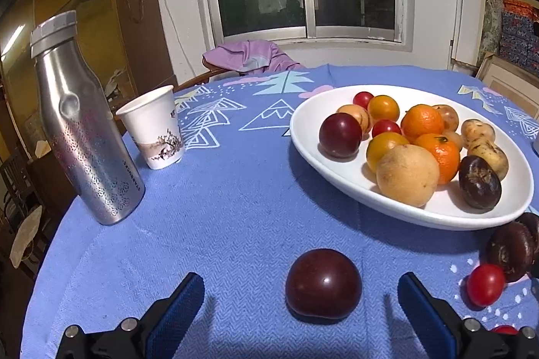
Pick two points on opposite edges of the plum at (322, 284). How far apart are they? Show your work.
True span ≈ 3.9 cm
Edges: (287, 275), (361, 295)
Apparent span = sqrt((361 - 287)^2 + (295 - 275)^2) = 77 px
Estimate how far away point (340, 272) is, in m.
0.11
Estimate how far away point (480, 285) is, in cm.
10.5
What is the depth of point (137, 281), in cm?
14.1
